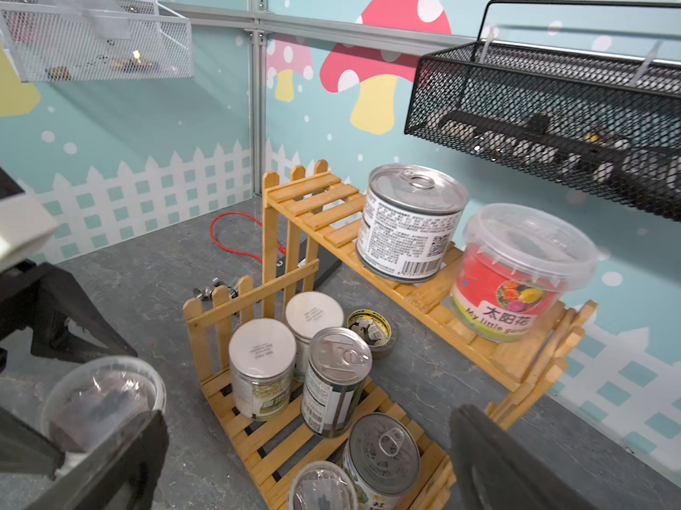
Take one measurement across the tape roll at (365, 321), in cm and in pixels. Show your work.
Physical span: about 9.7 cm
Edge pixels: (356, 310), (390, 350)
Span in the image = sqrt((390 - 356)^2 + (350 - 310)^2) = 52 px
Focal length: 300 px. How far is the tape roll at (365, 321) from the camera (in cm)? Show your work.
Depth = focal length * physical span / span in the image = 300 * 9.7 / 52 = 56.0 cm
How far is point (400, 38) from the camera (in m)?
0.505
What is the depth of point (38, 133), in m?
0.559
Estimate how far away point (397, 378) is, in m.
0.506
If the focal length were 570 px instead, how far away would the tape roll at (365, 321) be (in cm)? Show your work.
Depth = focal length * physical span / span in the image = 570 * 9.7 / 52 = 106.3 cm
